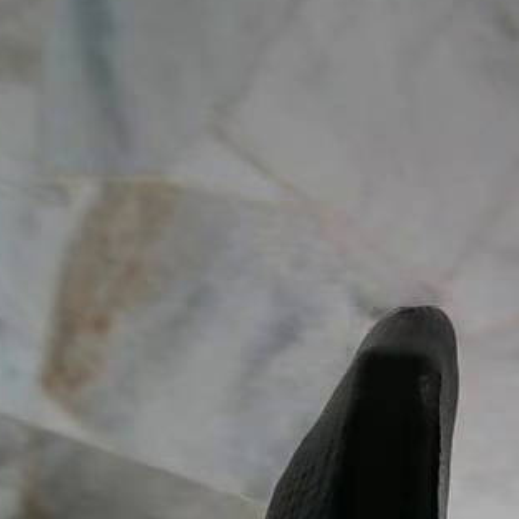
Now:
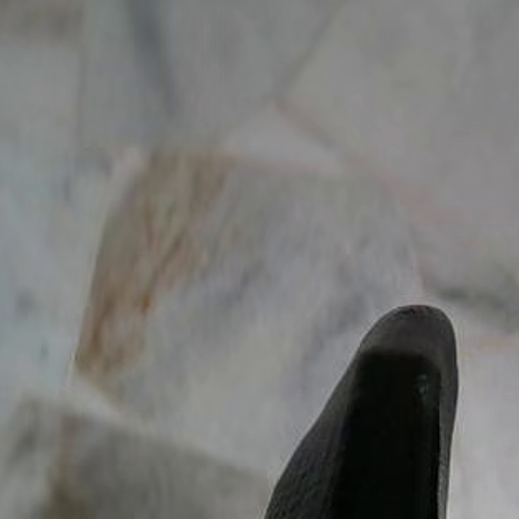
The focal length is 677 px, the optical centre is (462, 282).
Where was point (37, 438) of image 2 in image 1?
[8, 453]
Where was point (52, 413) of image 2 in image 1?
[21, 430]
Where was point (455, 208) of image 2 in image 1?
[382, 230]
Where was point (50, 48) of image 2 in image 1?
[12, 83]
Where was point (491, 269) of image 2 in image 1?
[417, 288]
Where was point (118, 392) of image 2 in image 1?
[80, 409]
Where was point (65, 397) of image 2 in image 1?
[32, 414]
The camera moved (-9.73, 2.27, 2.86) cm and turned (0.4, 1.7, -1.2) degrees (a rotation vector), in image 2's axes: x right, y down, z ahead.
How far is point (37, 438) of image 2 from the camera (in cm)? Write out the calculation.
Match in image 1: (8, 453)
Lens distortion: too large to triangulate
Depth ≈ 81.2 cm
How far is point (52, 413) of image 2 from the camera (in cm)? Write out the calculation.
Match in image 1: (21, 430)
Lens distortion: too large to triangulate
Depth ≈ 80.6 cm
